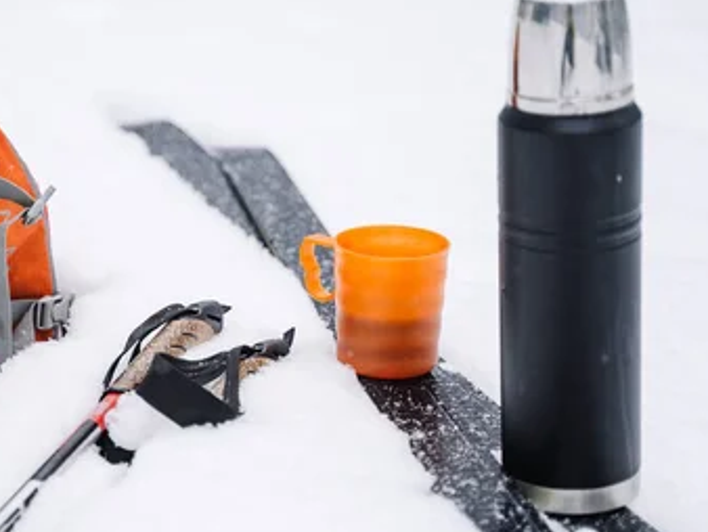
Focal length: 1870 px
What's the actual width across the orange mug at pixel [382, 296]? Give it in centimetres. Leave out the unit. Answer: 7.7
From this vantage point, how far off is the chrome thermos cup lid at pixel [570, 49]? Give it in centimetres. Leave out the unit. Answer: 97.6
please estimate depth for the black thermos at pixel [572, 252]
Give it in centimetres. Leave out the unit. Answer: 100.3
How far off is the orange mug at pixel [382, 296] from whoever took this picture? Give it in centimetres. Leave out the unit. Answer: 119.8
